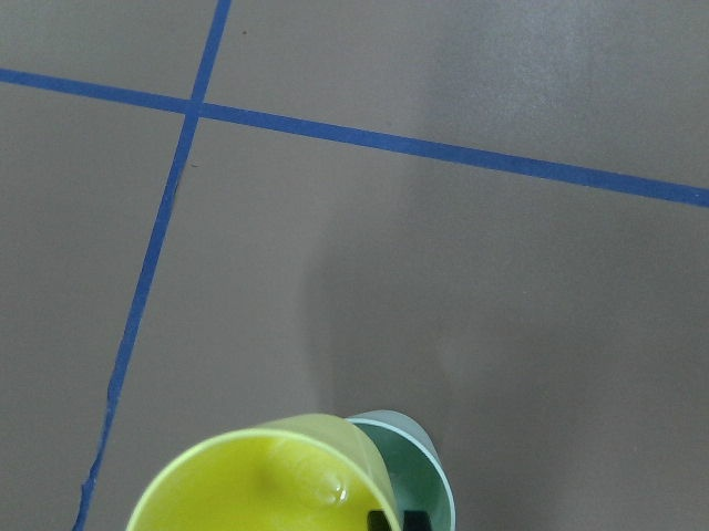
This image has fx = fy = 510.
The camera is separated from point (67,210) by 14.0 inches.
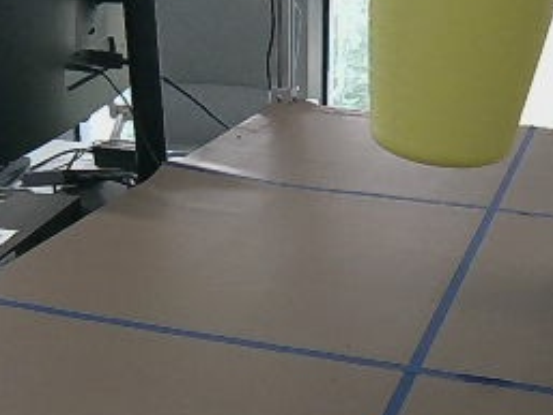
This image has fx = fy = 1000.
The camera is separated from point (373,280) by 35.4 inches.
